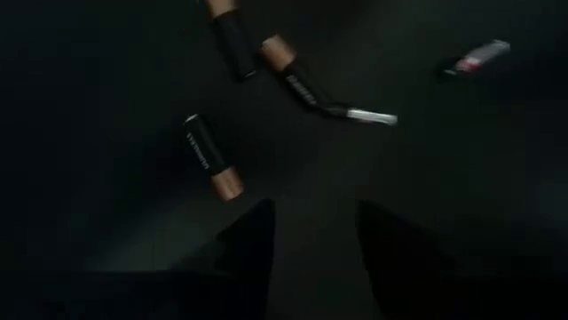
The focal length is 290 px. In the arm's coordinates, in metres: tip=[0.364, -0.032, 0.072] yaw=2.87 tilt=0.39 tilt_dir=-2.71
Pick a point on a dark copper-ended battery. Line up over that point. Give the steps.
Dark copper-ended battery: at (213, 159)
Spot straight below the gripper: (268, 182)
Gap right in the image ≈ -0.033 m
Gap up in the image ≈ 0.016 m
Image right, in the arm's axes = (cos(yaw), sin(yaw)) = (cos(2.87), sin(2.87)) = (-0.963, 0.268)
Image up, in the arm's axes = (-sin(yaw), cos(yaw)) = (-0.268, -0.963)
Move = gap right · image right + gap up · image up = -0.033 · (-0.963, 0.268) + 0.016 · (-0.268, -0.963) = (0.027, -0.024) m
Target = tip + move = (0.364, -0.032) + (0.027, -0.024) = (0.391, -0.056) m
Distance to move = √(0.027² + (-0.024)²) = 0.036 m
Lined up before the move (within 0.02 m)? 0.036 ≥ 0.02, so no
